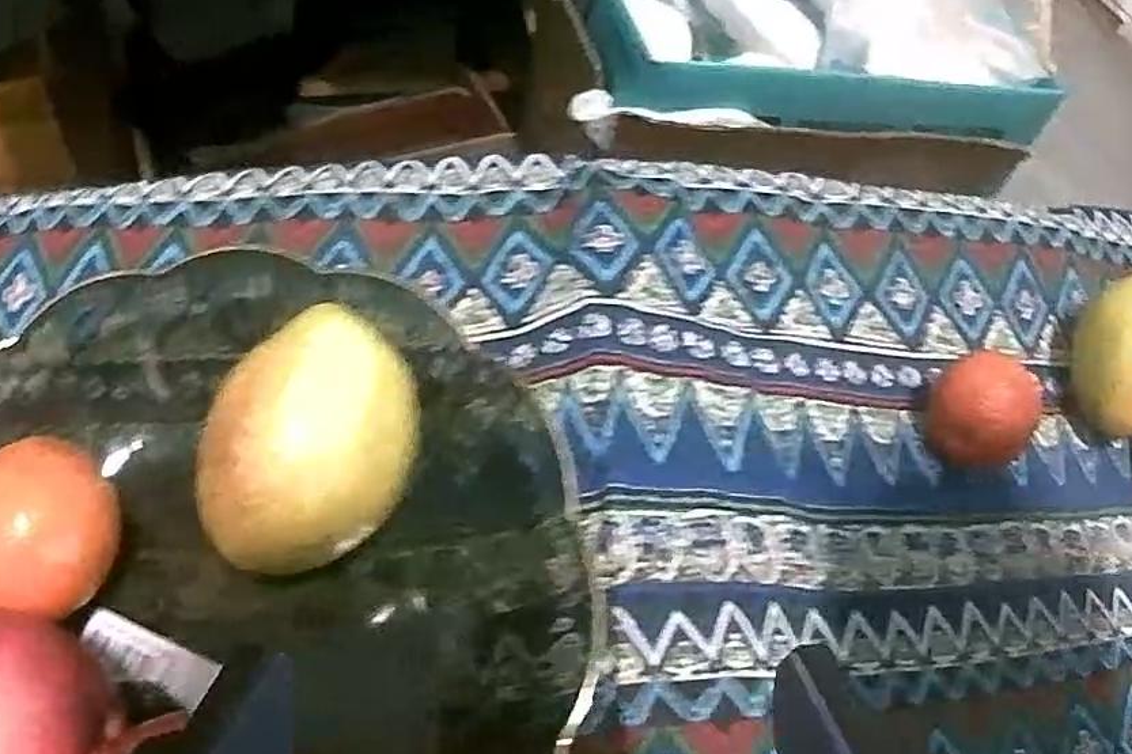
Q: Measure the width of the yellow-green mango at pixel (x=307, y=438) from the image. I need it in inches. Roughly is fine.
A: 3
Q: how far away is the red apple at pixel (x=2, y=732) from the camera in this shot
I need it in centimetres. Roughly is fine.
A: 17
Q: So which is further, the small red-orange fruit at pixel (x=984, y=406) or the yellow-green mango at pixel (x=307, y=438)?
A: small red-orange fruit
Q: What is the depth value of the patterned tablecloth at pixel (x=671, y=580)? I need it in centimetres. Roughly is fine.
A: 25
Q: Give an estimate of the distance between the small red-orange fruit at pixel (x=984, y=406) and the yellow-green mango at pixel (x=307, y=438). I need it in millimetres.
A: 236
